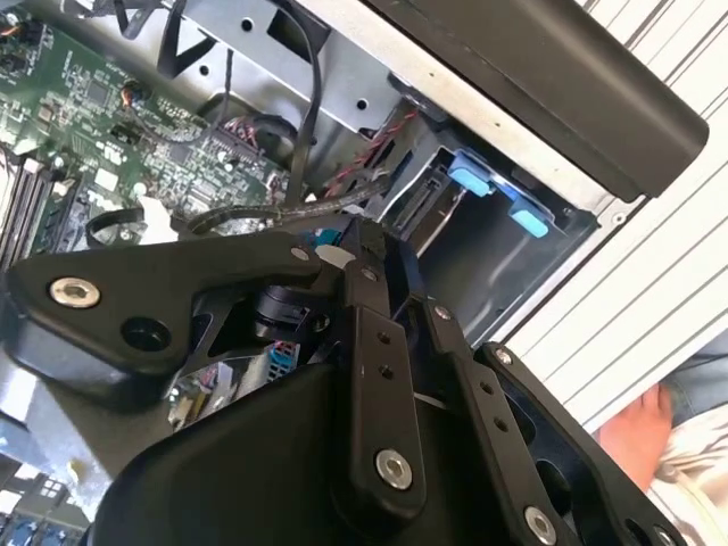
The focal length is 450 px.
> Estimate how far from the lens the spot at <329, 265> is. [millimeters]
Maybe 120 millimeters.
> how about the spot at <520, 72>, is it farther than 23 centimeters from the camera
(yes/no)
No
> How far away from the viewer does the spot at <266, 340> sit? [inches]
It's roughly 4.2 inches from the lens.
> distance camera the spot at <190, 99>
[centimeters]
Estimated at 29.6 centimeters.
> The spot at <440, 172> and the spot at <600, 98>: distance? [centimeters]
Estimated: 6.0 centimeters.
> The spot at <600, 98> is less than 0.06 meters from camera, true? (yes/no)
No
